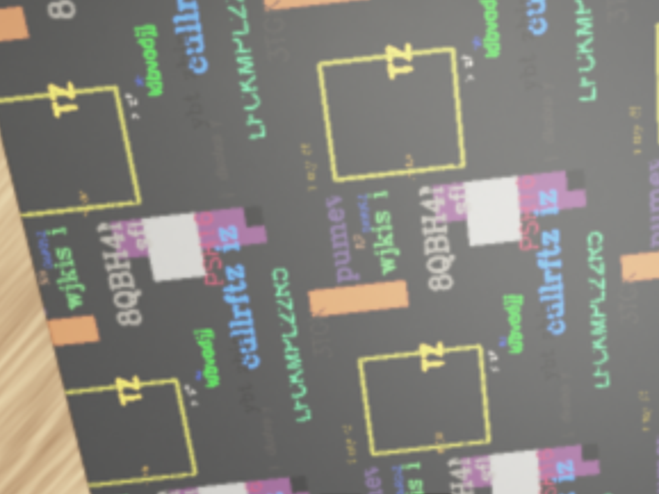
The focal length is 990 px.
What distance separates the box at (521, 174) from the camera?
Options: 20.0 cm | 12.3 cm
20.0 cm
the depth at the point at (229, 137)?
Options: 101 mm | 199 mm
199 mm
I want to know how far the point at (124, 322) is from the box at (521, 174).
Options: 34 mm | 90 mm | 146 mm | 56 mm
90 mm
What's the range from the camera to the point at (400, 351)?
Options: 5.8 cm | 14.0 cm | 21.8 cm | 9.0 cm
21.8 cm
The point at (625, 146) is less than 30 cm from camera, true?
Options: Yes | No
Yes
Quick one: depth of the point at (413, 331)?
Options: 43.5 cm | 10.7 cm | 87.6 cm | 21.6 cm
21.6 cm
